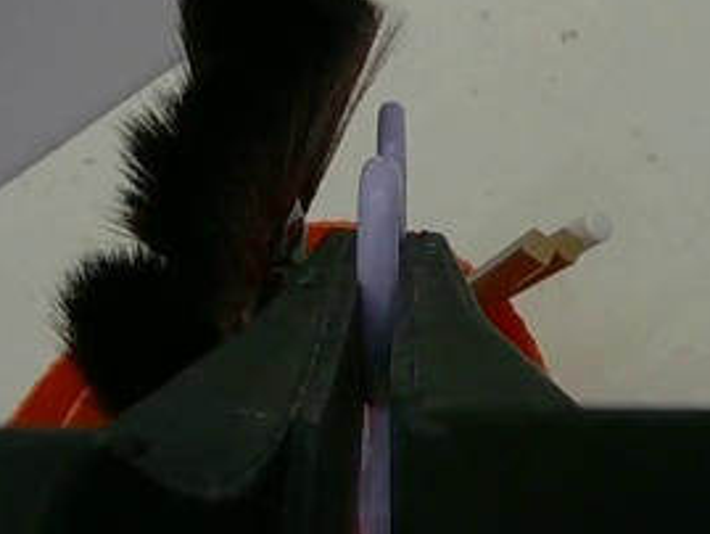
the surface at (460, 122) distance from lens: 42.0 centimetres
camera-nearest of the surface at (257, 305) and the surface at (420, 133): The surface at (257, 305)
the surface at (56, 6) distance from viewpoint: 48.0 centimetres
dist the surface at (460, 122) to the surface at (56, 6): 20.2 centimetres
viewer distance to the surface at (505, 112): 41.3 centimetres
